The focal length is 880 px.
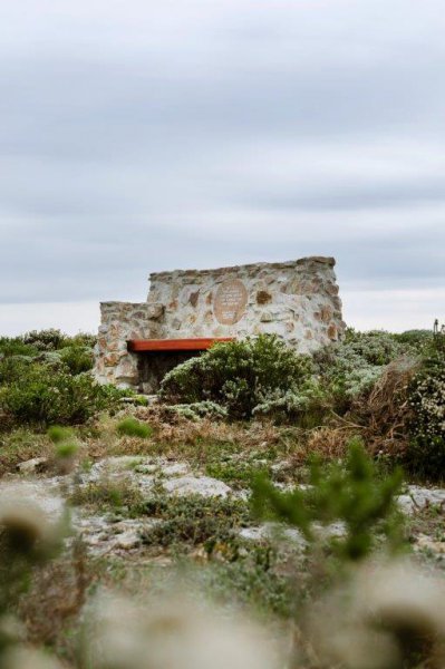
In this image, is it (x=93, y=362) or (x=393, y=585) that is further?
(x=93, y=362)

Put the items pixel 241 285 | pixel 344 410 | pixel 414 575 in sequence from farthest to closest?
pixel 241 285 → pixel 344 410 → pixel 414 575

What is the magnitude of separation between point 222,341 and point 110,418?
373cm

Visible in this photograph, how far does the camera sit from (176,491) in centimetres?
648

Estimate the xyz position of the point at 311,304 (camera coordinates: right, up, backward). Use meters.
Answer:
(1.61, 0.53, -15.81)

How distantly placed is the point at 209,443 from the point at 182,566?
6.27 metres

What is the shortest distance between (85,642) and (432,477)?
5463 mm

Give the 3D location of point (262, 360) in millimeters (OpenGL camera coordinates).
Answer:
(572, -373, -12508)

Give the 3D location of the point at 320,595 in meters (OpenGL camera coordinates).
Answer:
(0.38, -1.02, -3.44)

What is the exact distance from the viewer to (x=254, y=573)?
399 centimetres

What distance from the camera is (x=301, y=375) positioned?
1289cm

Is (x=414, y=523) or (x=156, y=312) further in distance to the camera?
(x=156, y=312)

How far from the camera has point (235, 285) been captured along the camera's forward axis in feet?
54.3

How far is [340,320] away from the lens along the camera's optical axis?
16531mm

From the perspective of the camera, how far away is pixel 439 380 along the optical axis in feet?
27.5

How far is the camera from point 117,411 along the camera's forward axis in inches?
464

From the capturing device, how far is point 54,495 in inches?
254

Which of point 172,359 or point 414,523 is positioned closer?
point 414,523

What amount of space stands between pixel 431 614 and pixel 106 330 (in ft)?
48.7

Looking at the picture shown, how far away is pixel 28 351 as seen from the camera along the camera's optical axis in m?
21.5

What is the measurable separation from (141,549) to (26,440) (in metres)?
4.93

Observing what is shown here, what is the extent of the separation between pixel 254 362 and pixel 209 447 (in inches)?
137

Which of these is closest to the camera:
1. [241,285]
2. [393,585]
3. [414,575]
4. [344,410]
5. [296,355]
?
[393,585]
